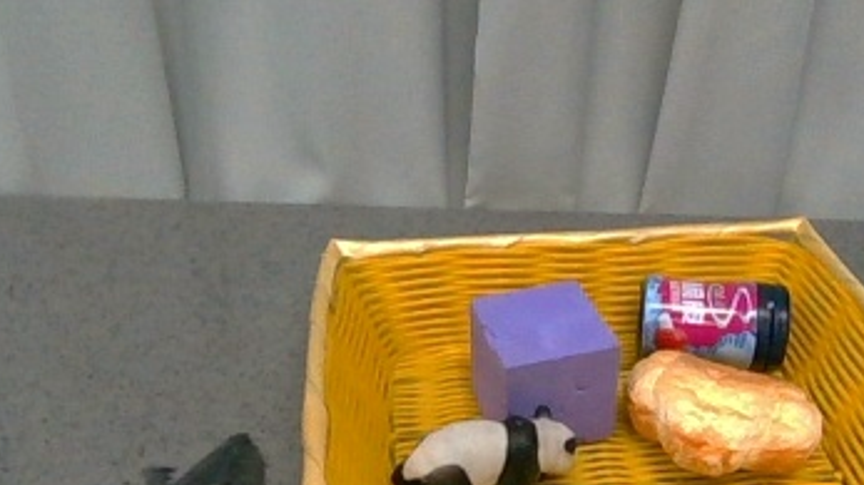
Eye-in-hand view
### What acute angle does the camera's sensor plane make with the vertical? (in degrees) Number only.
31

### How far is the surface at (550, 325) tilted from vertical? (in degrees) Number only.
89

